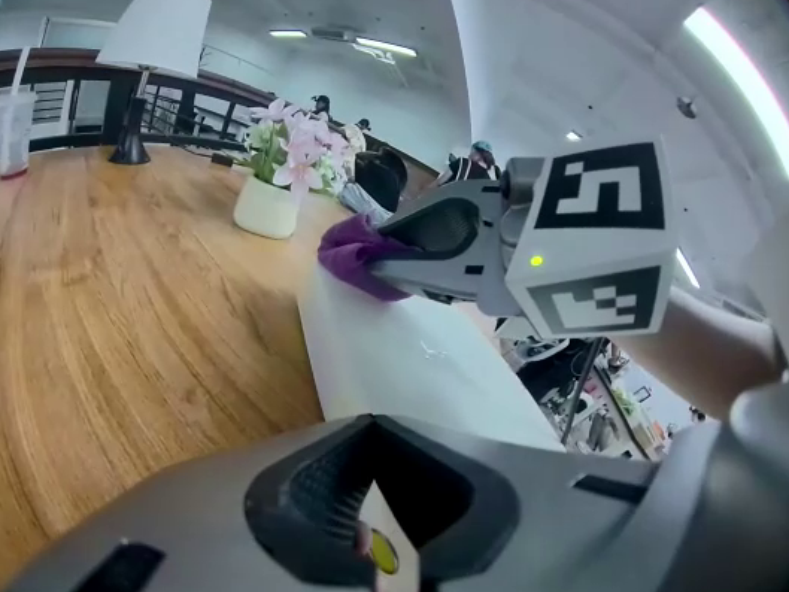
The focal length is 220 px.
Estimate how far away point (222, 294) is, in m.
0.20
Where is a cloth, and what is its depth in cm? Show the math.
Location: (351, 245)
Endpoints: (353, 285), (385, 237)
Apparent size = sqrt((385 - 353)^2 + (285 - 237)^2) = 58 px
Actual size ≈ 4.9 cm
Depth = focal length * actual size / apparent size = 220 * 4.9 / 58 = 18.6 cm
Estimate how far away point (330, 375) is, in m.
0.15
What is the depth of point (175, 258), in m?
0.20
